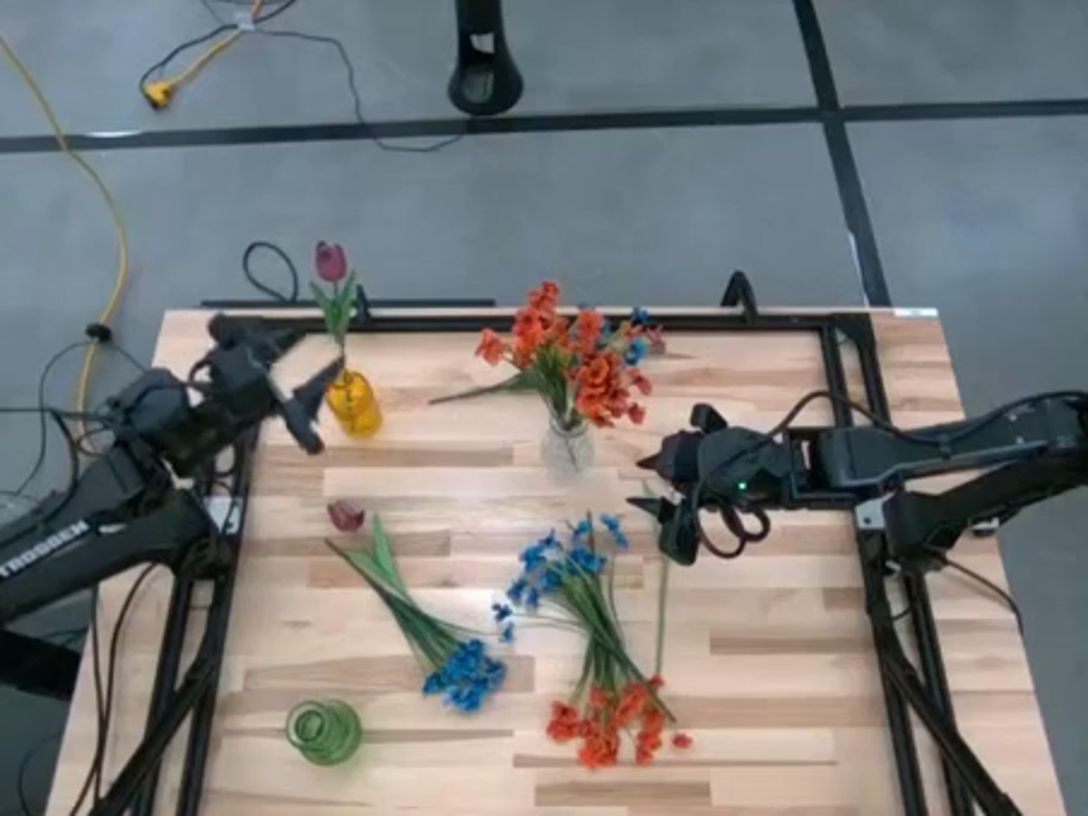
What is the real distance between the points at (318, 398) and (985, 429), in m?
0.677
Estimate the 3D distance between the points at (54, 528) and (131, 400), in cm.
15.8
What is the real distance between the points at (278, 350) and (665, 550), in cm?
48.6
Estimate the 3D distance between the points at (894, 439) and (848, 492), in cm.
6.6
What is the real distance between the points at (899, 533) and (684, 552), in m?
0.283
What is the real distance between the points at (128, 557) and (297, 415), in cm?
27.7
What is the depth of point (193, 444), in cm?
80.7
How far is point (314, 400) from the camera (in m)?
0.864
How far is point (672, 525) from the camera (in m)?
0.825
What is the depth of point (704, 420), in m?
0.871
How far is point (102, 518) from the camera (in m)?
0.795
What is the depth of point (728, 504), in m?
0.824
